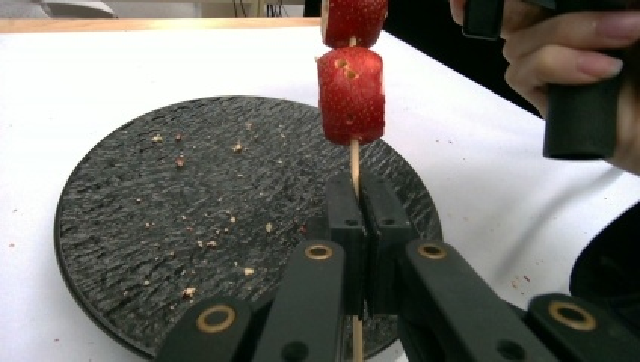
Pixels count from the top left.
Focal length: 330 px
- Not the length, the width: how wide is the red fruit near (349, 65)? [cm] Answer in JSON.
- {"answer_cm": 1.8}
